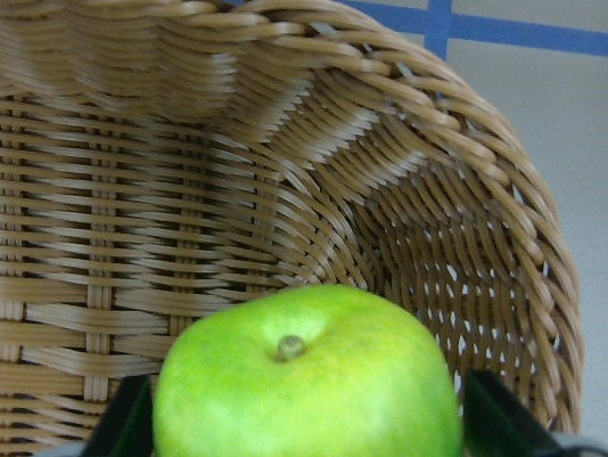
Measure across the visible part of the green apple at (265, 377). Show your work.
True span ≈ 7.7 cm
Endpoints: (159, 377), (450, 377)
Span in pixels = 450 − 159 = 291 px
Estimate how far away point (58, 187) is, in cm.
19.4
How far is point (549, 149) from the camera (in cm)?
23.6
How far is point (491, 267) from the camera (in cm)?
17.7
